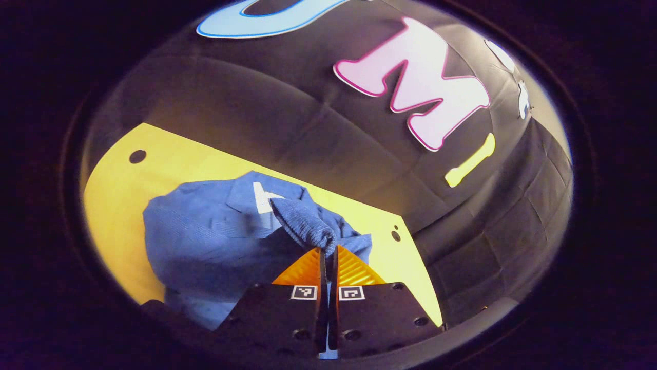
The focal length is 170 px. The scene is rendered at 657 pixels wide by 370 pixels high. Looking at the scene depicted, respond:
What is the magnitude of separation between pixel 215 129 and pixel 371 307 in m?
0.406

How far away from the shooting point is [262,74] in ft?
0.689

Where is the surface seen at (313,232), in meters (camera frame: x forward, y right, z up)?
(0.145, -0.013, -0.045)

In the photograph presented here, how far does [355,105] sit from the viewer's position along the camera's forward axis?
280 millimetres

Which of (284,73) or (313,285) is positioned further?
(284,73)

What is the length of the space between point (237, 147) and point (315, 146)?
187mm

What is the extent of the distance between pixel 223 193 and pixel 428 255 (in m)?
0.847

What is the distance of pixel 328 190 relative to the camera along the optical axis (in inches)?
19.48

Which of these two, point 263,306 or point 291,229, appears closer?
point 263,306

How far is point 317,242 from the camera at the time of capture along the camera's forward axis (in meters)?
0.137

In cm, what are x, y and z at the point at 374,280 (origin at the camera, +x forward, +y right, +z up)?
(8.0, 2.7, -6.1)

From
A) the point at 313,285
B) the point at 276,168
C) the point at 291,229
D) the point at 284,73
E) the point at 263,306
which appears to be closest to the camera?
the point at 263,306

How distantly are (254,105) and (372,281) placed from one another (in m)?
0.348

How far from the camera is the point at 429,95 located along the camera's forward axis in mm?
251

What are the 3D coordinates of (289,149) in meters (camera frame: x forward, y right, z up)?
(0.365, -0.091, 0.104)

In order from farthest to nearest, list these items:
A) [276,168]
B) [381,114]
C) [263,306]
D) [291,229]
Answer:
[276,168] > [381,114] > [291,229] > [263,306]

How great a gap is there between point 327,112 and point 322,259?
29.8cm

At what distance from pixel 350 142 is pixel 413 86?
20.8 cm

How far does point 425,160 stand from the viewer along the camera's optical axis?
1.318 feet

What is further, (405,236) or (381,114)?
(405,236)

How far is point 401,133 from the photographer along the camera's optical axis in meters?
0.333

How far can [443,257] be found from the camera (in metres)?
0.587

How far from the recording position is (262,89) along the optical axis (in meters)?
0.235
